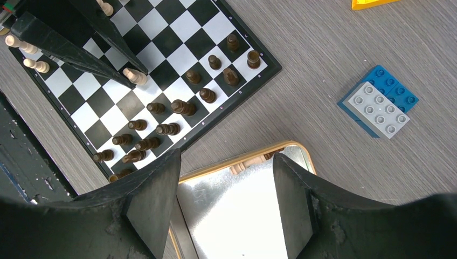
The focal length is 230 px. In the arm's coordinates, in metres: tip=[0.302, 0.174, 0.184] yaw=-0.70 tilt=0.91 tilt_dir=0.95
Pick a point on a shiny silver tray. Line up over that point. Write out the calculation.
Shiny silver tray: at (226, 226)
Going straight down, the gripper lands at: (239, 146)
Error right in the image ≈ -0.019 m
Error up in the image ≈ -0.110 m
Image right, in the arm's axes = (cos(yaw), sin(yaw)) = (cos(-0.70), sin(-0.70)) = (0.765, -0.644)
Image up, in the arm's axes = (-sin(yaw), cos(yaw)) = (0.644, 0.765)
Move = error right * image right + error up * image up = -0.019 * (0.765, -0.644) + (-0.110) * (0.644, 0.765) = (-0.085, -0.072) m
Target = tip + move = (0.302, 0.174) + (-0.085, -0.072) = (0.217, 0.102) m
Distance to move = sqrt((-0.085)^2 + (-0.072)^2) = 0.111 m
Lined up already (within 0.02 m)? 0.111 >= 0.02, so no
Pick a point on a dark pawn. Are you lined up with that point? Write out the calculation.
Dark pawn: at (207, 94)
Going straight down, the gripper lands at: (239, 146)
Error right in the image ≈ -0.035 m
Error up in the image ≈ 0.062 m
Image right, in the arm's axes = (cos(yaw), sin(yaw)) = (cos(-0.70), sin(-0.70)) = (0.765, -0.644)
Image up, in the arm's axes = (-sin(yaw), cos(yaw)) = (0.644, 0.765)
Move = error right * image right + error up * image up = -0.035 * (0.765, -0.644) + 0.062 * (0.644, 0.765) = (0.013, 0.070) m
Target = tip + move = (0.302, 0.174) + (0.013, 0.070) = (0.315, 0.244) m
Distance to move = sqrt(0.013^2 + 0.070^2) = 0.071 m
Lined up (within 0.02 m)? 0.071 >= 0.02, so no
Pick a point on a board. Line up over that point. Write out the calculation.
Board: at (175, 32)
Going straight down, the gripper lands at: (239, 146)
Error right in the image ≈ -0.086 m
Error up in the image ≈ 0.152 m
Image right, in the arm's axes = (cos(yaw), sin(yaw)) = (cos(-0.70), sin(-0.70)) = (0.765, -0.644)
Image up, in the arm's axes = (-sin(yaw), cos(yaw)) = (0.644, 0.765)
Move = error right * image right + error up * image up = -0.086 * (0.765, -0.644) + 0.152 * (0.644, 0.765) = (0.032, 0.172) m
Target = tip + move = (0.302, 0.174) + (0.032, 0.172) = (0.334, 0.346) m
Distance to move = sqrt(0.032^2 + 0.172^2) = 0.175 m
Lined up already (within 0.02 m)? 0.175 >= 0.02, so no
